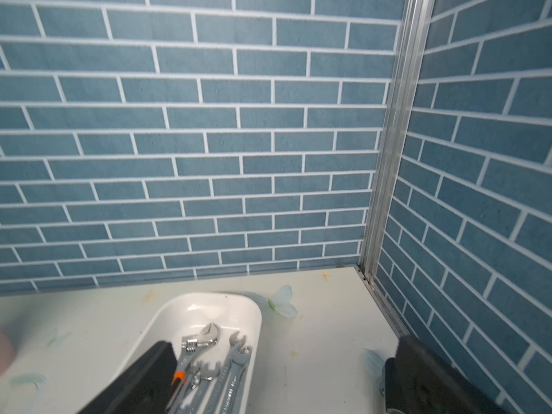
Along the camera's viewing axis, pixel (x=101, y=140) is 411 millimeters out.
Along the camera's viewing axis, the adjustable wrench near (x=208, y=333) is 400 millimeters out.
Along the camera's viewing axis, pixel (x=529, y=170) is 247 millimeters out.
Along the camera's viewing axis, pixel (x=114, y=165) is 432 millimeters out.
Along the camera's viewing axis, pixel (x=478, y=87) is 300 millimeters out.
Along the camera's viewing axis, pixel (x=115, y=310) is 455 millimeters out.
